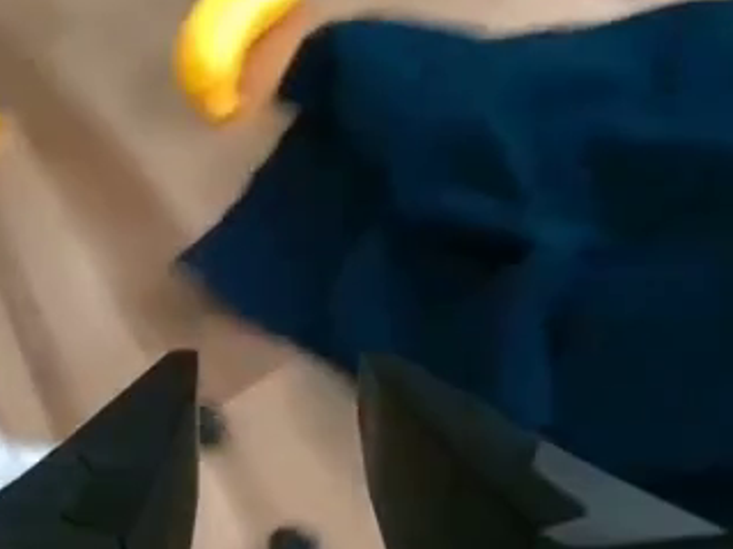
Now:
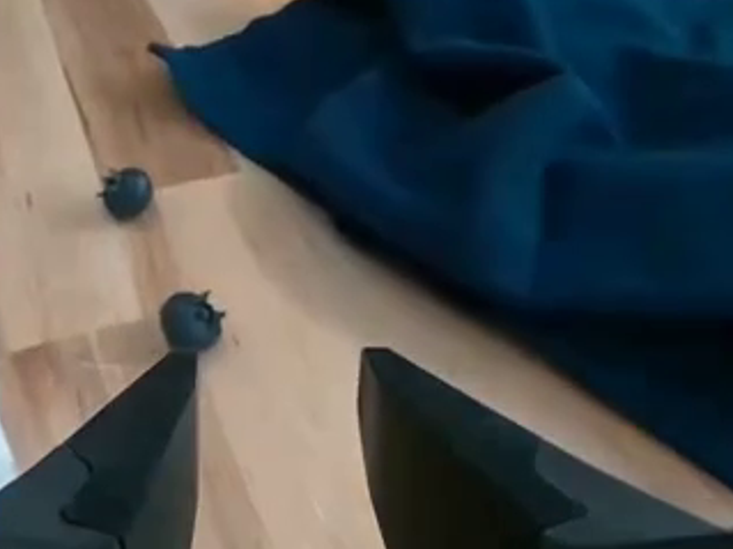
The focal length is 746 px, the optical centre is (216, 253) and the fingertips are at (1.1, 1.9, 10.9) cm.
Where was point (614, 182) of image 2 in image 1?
[609, 330]
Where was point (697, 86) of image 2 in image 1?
[666, 169]
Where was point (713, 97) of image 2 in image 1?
[682, 181]
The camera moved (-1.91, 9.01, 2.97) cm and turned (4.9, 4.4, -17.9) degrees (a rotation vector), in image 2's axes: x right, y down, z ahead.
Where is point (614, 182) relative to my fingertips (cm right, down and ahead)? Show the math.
Same point in image 1: (609, 330)
Lens distortion: small
Corrected for the turn = (609, 330) rotated by (-4.9, -4.4, 17.9) degrees = (495, 498)
Disparity in y = 498 − 182 = 316 px
Pixels from centre = 498 − 253 = 245 px
Depth = (focal length × move down − pixels from centre × move ahead) / disparity = (746 × 9.01 − 245 × 2.97) / 316 = (6721.46 − 727.65) / 316 = 5993.81 / 316 = 19.0 cm
Right of the camera = (x − centre x) × depth / focal length = (614 − 216) × 19.0 / 746 = 10.1 cm
Down from the camera = (y − centre y) × depth / focal length = (182 − 253) × 19.0 / 746 = -1.8 cm
From the fingertips = (right, down, depth) − fingertips = (10.1, -1.8, 19.0) − (1.1, 1.9, 10.9) = (9.0, -3.7, 8.1) cm
Between the fingers? no
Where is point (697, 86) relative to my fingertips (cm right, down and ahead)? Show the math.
Same point in image 1: (666, 169)
Lens distortion: small
Corrected for the turn = (666, 169) rotated by (-4.9, -4.4, 17.9) degrees = (587, 362)
Disparity in y = 362 − 86 = 276 px
Pixels from centre = 362 − 253 = 109 px
Depth = (focal length × move down − pixels from centre × move ahead) / disparity = (746 × 9.01 − 109 × 2.97) / 276 = (6721.46 − 323.73) / 276 = 6397.73 / 276 = 23.2 cm
Right of the camera ≈ 15.1 cm
Down from the camera ≈ -5.3 cm
From the fingertips = (right, down, depth) − fingertips = (15.1, -5.3, 23.2) − (1.1, 1.9, 10.9) = (14.0, -7.2, 12.3) cm
Between the fingers? no
